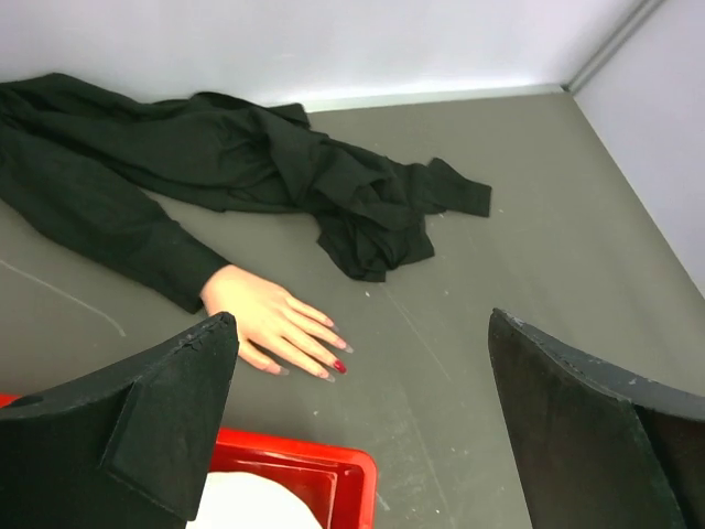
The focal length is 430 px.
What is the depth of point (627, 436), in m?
0.069
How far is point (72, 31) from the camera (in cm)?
46.2
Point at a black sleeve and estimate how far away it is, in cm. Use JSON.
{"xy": [77, 203], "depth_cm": 45.2}
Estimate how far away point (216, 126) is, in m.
0.547
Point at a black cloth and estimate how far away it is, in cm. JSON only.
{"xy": [79, 143], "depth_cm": 49.0}
